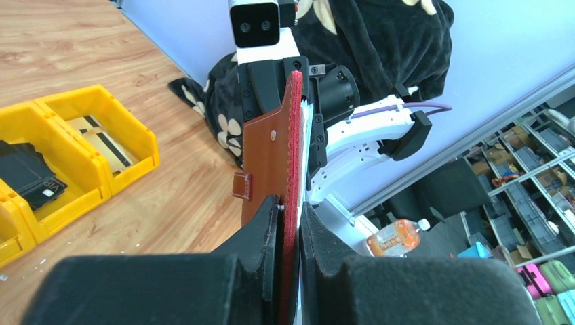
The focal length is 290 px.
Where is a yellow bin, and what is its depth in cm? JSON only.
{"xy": [87, 101], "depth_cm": 53.5}
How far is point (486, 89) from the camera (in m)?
0.73
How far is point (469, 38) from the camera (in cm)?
69.0
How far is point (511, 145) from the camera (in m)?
5.15
